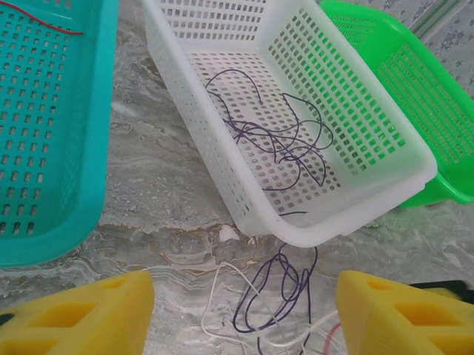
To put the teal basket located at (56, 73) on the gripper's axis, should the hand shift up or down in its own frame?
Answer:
Up
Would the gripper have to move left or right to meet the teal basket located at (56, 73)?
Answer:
Left
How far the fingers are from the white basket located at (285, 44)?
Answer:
Approx. 43.4 cm
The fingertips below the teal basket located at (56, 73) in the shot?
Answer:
Yep
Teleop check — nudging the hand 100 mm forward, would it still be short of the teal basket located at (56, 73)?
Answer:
Yep
